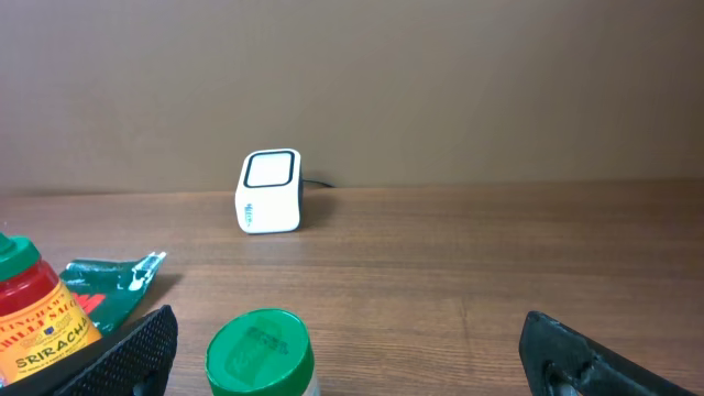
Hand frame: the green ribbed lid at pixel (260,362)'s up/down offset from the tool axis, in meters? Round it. Just 0.11 m down.
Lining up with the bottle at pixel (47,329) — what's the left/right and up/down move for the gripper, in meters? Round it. Just 0.19 m left and 0.10 m down.
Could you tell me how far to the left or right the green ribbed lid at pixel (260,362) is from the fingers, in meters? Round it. Best guess: 0.05 m left.
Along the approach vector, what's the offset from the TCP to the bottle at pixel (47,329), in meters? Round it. 0.10 m forward.
